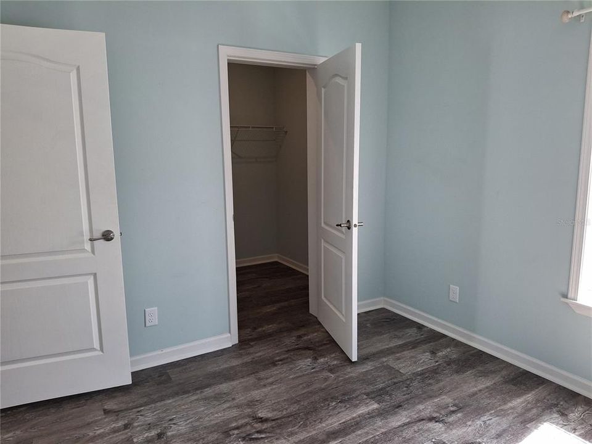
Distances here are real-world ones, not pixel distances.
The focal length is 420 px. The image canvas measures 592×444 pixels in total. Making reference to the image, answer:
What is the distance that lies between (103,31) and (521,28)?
2.47 metres

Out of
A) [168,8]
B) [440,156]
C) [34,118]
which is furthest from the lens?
[440,156]

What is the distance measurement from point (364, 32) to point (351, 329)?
2323mm

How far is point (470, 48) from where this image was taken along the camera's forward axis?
2.84m

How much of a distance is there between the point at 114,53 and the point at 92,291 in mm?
1395

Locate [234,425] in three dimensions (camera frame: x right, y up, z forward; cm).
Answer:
(-32, -105, 218)

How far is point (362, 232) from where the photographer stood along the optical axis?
3.63 m

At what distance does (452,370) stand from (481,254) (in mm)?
801

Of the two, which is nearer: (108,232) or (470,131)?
(108,232)

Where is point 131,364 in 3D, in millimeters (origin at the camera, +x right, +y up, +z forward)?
(-1077, -932, 2752)

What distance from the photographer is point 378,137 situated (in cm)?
358

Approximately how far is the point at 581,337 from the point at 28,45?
10.9 feet

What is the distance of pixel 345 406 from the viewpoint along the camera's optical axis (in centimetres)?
232

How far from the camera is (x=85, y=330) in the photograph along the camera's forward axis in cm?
240

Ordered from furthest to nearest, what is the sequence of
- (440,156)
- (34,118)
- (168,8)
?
(440,156)
(168,8)
(34,118)

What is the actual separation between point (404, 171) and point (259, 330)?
1.74 m

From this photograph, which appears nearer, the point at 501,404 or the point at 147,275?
the point at 501,404

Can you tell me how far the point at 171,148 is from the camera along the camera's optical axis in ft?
8.93

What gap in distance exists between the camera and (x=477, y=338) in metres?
2.98

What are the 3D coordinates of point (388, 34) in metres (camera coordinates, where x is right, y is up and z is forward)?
(0.77, 1.55, 3.50)

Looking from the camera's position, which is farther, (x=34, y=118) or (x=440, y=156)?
(x=440, y=156)

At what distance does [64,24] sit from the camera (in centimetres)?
234

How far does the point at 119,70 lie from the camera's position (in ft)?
8.23
